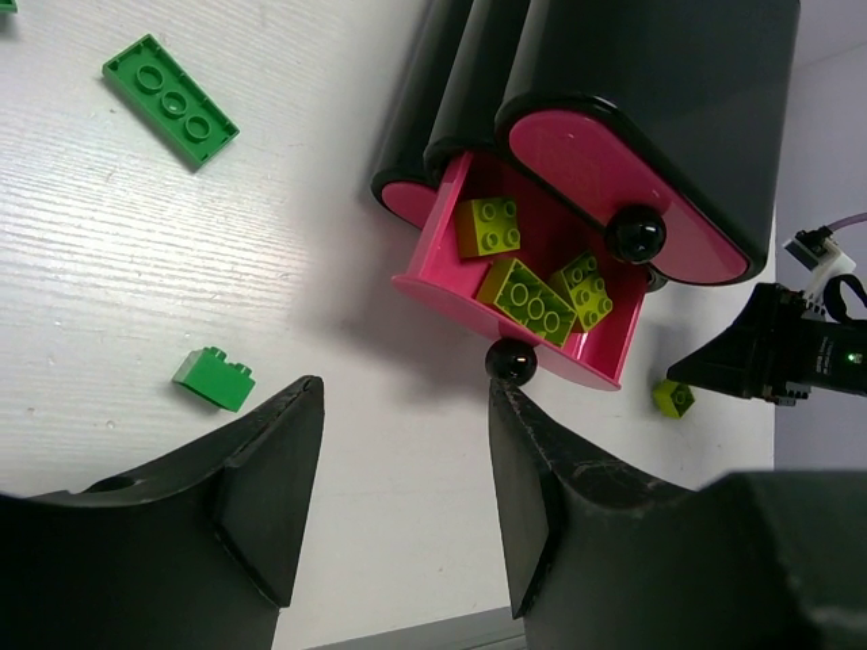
- What would you say the width of the green lego at pixel (145, 75) is?
(1) 3.4 centimetres
(2) 7.3 centimetres
- 1
- What's the range from the camera to the green lego at pixel (145, 75)?
(1) 15.4 centimetres
(2) 27.9 centimetres
- 2
- Could you estimate how far the yellow-green lego at pixel (512, 290) is from the camera?
(1) 31.0 centimetres
(2) 48.8 centimetres
- 1
